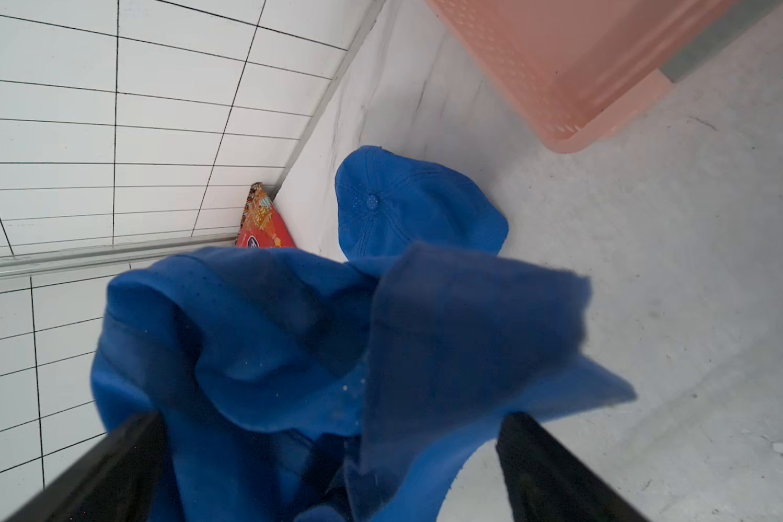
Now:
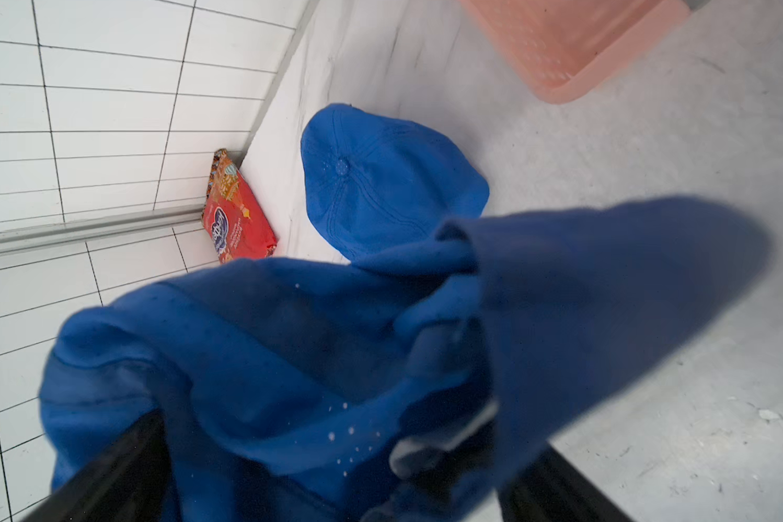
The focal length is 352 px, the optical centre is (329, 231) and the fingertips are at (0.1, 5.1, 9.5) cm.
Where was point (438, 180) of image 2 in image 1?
[461, 216]
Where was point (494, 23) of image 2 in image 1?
[508, 86]
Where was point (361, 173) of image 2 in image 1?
[390, 208]
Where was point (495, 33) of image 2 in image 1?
[510, 94]
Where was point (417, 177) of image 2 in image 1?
[442, 213]
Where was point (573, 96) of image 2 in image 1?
[579, 147]
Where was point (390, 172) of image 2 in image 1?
[416, 207]
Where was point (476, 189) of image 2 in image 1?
[495, 225]
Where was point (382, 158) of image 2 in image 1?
[409, 195]
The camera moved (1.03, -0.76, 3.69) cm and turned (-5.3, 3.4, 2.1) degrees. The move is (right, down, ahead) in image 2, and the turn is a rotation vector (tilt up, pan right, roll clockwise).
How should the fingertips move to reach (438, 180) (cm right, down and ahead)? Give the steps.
Match in image 1: (461, 216)
Lens distortion: small
Corrected for the turn = (461, 216) rotated by (5.3, -3.4, -2.1) degrees = (437, 179)
Parallax in x = 437 - 438 = -1 px, too small to triangulate
Depth by eye: about 30.5 cm
Right of the camera: about 9.5 cm
Down from the camera: about -4.2 cm
Offset = (right, down, depth) - fingertips = (9.5, -4.2, 30.5) - (0.1, 5.1, 9.5) = (9.4, -9.3, 21.0) cm
Between the fingers? no
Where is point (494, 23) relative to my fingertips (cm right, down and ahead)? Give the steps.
Match in image 1: (508, 86)
Lens distortion: small, but non-square pixels can throw off triangulation
Depth by eye: about 22.2 cm
Right of the camera: about 10.5 cm
Down from the camera: about -12.3 cm
Offset = (right, down, depth) - fingertips = (10.5, -12.3, 22.2) - (0.1, 5.1, 9.5) = (10.4, -17.4, 12.7) cm
Between the fingers? no
